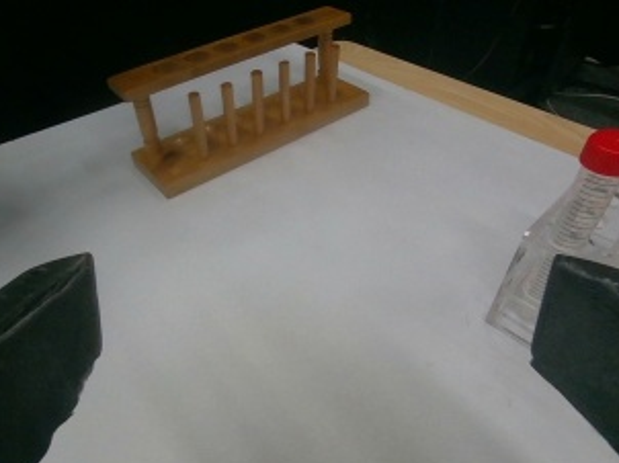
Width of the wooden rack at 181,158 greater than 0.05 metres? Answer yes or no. Yes.
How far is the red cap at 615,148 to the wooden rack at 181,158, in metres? Around 0.306 metres, point to point.
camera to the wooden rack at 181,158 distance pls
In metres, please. Looks like 0.390 metres.
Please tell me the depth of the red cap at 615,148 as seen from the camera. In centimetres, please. Estimated at 17.6 centimetres.
